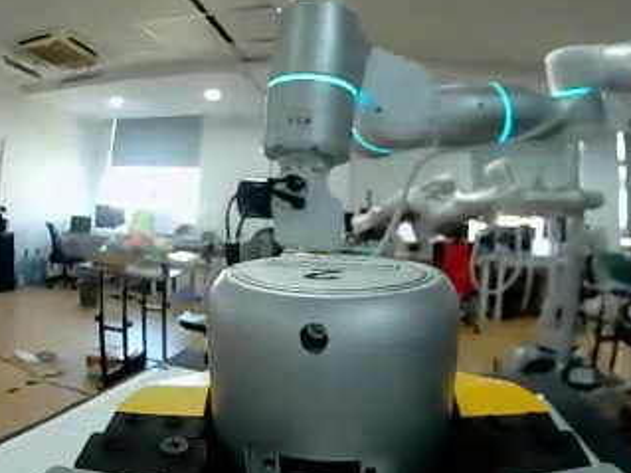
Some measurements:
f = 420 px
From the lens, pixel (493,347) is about 3319 millimetres away.
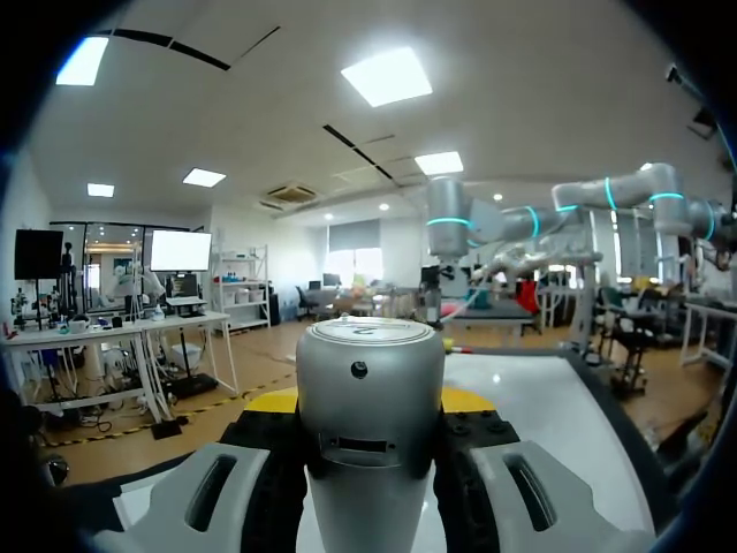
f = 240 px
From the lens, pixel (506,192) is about 3678 millimetres away.
